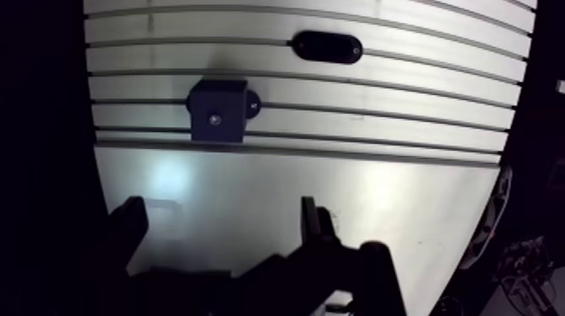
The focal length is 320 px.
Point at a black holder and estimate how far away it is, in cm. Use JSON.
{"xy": [222, 104], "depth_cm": 42.8}
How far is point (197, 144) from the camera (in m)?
0.533
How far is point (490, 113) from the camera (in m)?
0.509
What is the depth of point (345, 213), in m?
0.591
